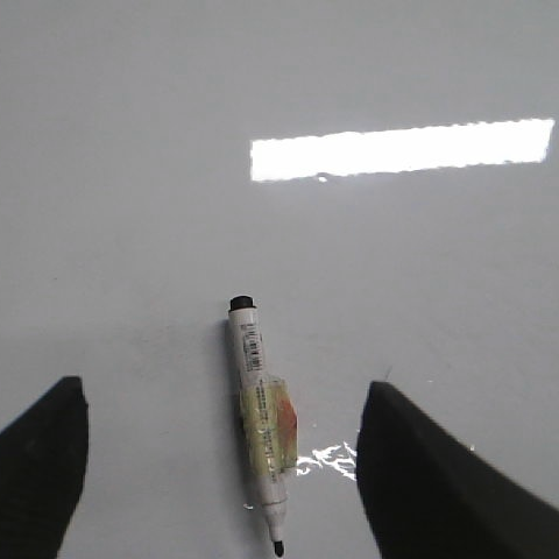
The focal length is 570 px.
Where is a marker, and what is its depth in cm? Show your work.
Position in the image: (269, 419)
Endpoints: (246, 296), (286, 509)
Apparent size = √((286 − 246)² + (509 − 296)²) = 217 px
Actual size ≈ 11.1 cm
Distance = focal length × actual size ÷ apparent size = 570 × 11.1 ÷ 217 = 29.2 cm
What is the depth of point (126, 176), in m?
0.359
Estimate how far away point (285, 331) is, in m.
0.337
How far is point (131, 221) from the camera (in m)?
0.352
